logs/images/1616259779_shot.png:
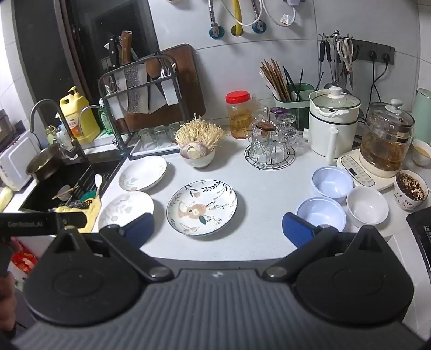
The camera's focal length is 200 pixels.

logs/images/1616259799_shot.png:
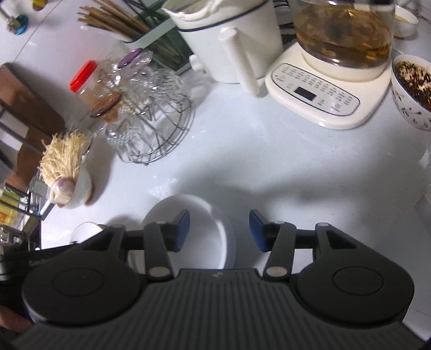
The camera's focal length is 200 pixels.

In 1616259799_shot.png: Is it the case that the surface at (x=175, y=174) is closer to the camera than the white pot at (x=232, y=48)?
No.
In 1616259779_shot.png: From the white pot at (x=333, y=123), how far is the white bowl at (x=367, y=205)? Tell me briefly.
0.250 metres
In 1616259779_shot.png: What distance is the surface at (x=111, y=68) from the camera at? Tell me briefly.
About 0.568 metres.
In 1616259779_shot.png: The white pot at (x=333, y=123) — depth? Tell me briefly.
Around 0.499 metres.
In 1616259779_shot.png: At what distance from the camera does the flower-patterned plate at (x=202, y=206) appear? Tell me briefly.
Close to 0.512 metres.
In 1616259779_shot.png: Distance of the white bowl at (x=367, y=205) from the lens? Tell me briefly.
0.397 metres.
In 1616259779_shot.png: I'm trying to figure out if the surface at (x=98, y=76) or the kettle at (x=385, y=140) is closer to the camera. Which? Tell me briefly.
The kettle at (x=385, y=140) is in front.
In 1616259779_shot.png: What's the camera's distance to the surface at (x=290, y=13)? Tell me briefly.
Close to 0.527 metres.
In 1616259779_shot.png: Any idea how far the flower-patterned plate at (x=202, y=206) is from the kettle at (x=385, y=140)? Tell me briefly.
Just about 0.515 metres.
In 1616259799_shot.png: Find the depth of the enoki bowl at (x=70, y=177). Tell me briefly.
The depth is 0.323 metres.
